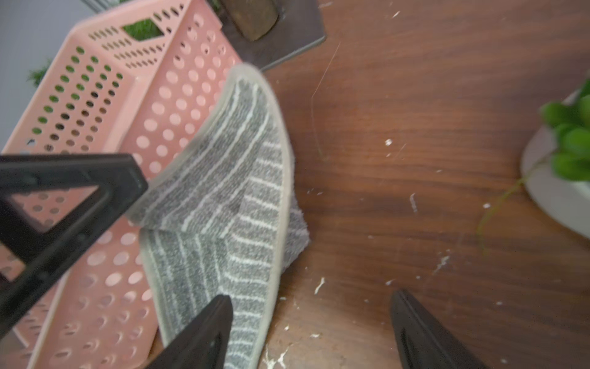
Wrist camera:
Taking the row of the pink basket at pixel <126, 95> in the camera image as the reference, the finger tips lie below it.
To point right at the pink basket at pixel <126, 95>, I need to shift 29.9cm left and 5.9cm up.
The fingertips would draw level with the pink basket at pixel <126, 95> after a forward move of 30.8cm.
